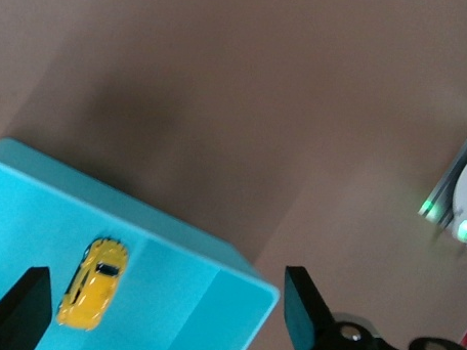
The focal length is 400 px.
Q1. Which half of the picture (left or right) would you mask so that the yellow beetle car disappears?
A1. left

Q2. Which side edge of the image, left or right, would the yellow beetle car reach if pushed sideways along the longest route out?
A2. right

